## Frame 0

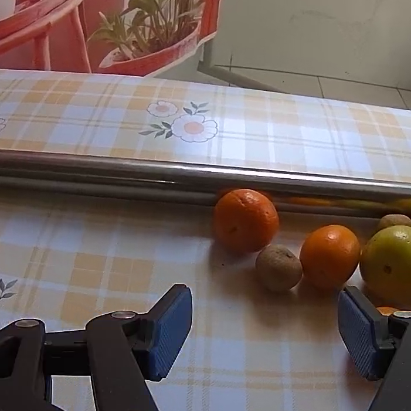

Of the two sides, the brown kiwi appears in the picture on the right.
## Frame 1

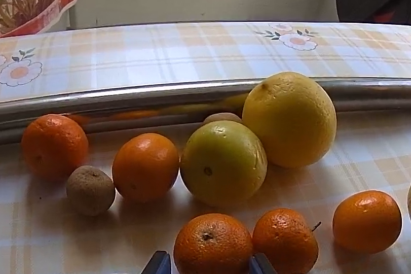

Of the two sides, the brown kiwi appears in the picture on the left.
